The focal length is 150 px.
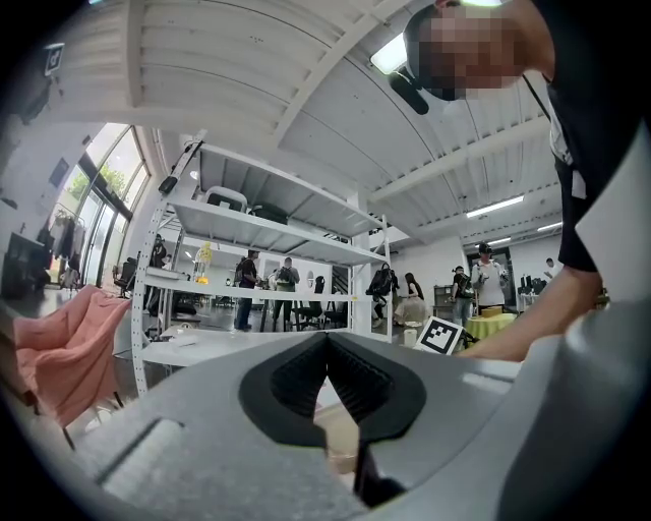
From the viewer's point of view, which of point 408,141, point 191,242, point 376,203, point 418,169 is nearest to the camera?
point 408,141

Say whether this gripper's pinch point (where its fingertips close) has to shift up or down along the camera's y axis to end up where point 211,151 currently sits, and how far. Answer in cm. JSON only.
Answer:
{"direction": "up", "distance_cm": 78.6}

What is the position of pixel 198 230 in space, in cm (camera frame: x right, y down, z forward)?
(-104.0, -22.6, 104.1)

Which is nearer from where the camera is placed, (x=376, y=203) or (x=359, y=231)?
(x=359, y=231)

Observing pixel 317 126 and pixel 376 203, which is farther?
pixel 376 203

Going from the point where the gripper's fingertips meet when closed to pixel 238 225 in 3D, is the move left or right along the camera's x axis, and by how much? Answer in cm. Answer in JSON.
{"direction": "left", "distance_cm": 60.1}

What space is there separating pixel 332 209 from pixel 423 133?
1.728 m

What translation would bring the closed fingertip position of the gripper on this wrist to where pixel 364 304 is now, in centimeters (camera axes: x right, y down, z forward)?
(55.0, 61.7, 199.7)

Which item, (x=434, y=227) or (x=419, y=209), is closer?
(x=419, y=209)

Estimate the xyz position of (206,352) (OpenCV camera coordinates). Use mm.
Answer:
(-683, 546, 670)

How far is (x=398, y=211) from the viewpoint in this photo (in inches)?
137.53

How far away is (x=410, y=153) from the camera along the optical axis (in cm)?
190.4

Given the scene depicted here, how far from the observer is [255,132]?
1619 mm

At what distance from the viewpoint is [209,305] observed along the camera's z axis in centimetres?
556.2

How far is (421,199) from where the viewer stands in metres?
2.963

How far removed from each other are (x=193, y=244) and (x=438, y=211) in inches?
352.13

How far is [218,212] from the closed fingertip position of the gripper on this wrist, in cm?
96.2

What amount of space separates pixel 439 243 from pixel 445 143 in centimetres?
387.8

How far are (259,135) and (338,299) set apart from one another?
89.31 inches

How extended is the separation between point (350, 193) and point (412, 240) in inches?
134.93

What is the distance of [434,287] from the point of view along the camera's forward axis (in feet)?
14.380

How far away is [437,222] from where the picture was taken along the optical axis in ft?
12.198

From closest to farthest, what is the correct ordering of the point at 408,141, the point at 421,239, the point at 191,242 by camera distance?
the point at 408,141, the point at 421,239, the point at 191,242

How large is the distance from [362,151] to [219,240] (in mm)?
2251

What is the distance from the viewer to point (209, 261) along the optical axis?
77.6 cm

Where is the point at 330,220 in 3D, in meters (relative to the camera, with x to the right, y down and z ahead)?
(0.055, -0.472, 1.881)

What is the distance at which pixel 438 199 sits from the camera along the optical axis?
2.865 m
